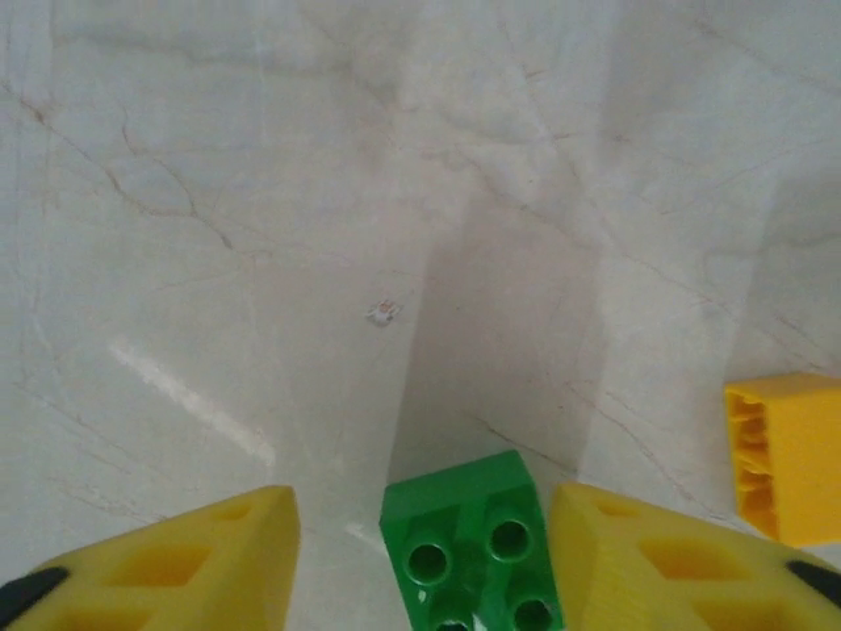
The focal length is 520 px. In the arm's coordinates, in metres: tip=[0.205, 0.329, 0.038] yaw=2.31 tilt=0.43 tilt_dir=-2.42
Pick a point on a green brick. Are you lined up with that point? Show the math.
Green brick: at (467, 554)
Going straight down, the gripper lands at: (421, 488)
Offset right in the picture ≈ 0.009 m
Offset up in the picture ≈ -0.011 m
Picture right, in the arm's axes = (cos(yaw), sin(yaw)) = (cos(2.31), sin(2.31)) = (-0.674, 0.739)
Picture up, in the arm's axes = (-sin(yaw), cos(yaw)) = (-0.739, -0.674)
Move = offset right · picture right + offset up · picture up = 0.009 · (-0.674, 0.739) + (-0.011) · (-0.739, -0.674) = (0.002, 0.014) m
Goal = tip + move = (0.205, 0.329) + (0.002, 0.014) = (0.207, 0.343) m
Distance to move = √(0.002² + 0.014²) = 0.014 m
Lined up (within 0.02 m)? 0.014 < 0.02, so yes
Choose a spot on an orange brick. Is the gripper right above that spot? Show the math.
Orange brick: at (785, 454)
Going straight down, the gripper lands at: (421, 488)
Offset right in the picture ≈ 0.072 m
Offset up in the picture ≈ 0.006 m
Picture right, in the arm's axes = (cos(yaw), sin(yaw)) = (cos(2.31), sin(2.31)) = (-0.674, 0.739)
Picture up, in the arm's axes = (-sin(yaw), cos(yaw)) = (-0.739, -0.674)
Move = offset right · picture right + offset up · picture up = 0.072 · (-0.674, 0.739) + 0.006 · (-0.739, -0.674) = (-0.053, 0.049) m
Goal = tip + move = (0.205, 0.329) + (-0.053, 0.049) = (0.152, 0.378) m
Distance to move = √((-0.053)² + 0.049²) = 0.072 m
Lined up (within 0.02 m)? 0.072 ≥ 0.02, so no
